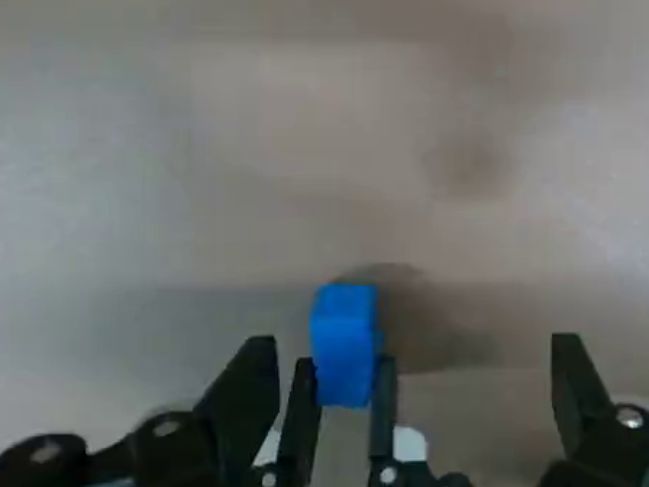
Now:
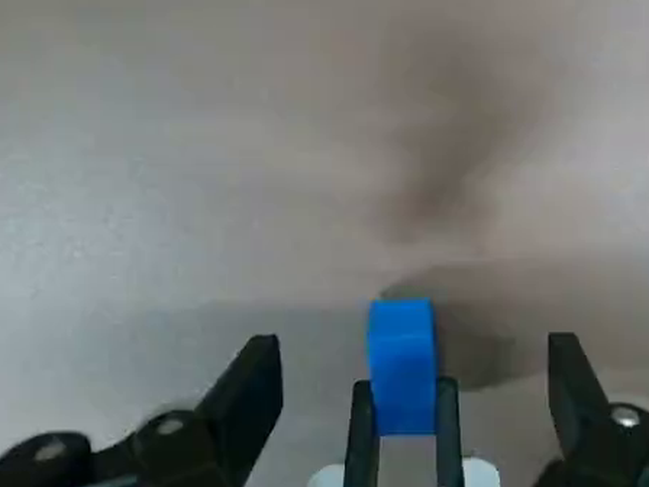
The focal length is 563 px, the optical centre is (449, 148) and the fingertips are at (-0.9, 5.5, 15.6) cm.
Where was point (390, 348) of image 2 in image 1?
[335, 330]
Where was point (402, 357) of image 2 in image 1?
[345, 338]
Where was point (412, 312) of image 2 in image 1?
[355, 297]
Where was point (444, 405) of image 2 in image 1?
[383, 381]
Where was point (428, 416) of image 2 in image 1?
[364, 390]
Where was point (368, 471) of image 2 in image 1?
[307, 441]
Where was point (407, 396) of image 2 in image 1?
[348, 373]
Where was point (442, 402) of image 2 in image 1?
[382, 379]
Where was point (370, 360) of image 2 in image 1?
[313, 339]
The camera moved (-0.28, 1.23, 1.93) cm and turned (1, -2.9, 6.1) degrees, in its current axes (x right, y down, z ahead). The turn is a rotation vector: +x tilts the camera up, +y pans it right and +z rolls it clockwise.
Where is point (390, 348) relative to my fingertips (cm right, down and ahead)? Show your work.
Same point in image 1: (335, 330)
Lens distortion: small
Without the rotation = (335, 330) rotated by (-1, 2.9, -6.1) degrees = (384, 349)
Disparity in x = 384 - 390 = -6 px, too small to triangulate
Depth by eye ≈ 15.1 cm
Right of the camera = (x - centre x) · depth / focal length = (390 - 449) · 15.1 / 563 = -1.6 cm
Down from the camera = (y - centre y) · depth / focal length = (348 - 148) · 15.1 / 563 = 5.4 cm
Offset = (right, down, depth) - fingertips = (-1.6, 5.4, 15.1) - (-0.9, 5.5, 15.6) = (-0.7, -0.1, -0.5) cm
If I closed now, would that point be between the fingertips? yes
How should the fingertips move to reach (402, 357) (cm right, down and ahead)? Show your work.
Same point in image 1: (345, 338)
Lens distortion: small
Without the rotation = (345, 338) rotated by (-1, 2.9, -6.1) degrees = (395, 356)
Disparity in x = 395 - 402 = -7 px, too small to triangulate
Depth by eye ≈ 15.1 cm
Right of the camera = (x - centre x) · depth / focal length = (402 - 449) · 15.1 / 563 = -1.3 cm
Down from the camera = (y - centre y) · depth / focal length = (357 - 148) · 15.1 / 563 = 5.6 cm
Offset = (right, down, depth) - fingertips = (-1.3, 5.6, 15.1) - (-0.9, 5.5, 15.6) = (-0.4, 0.1, -0.5) cm
If I closed now, would that point be between the fingertips? yes
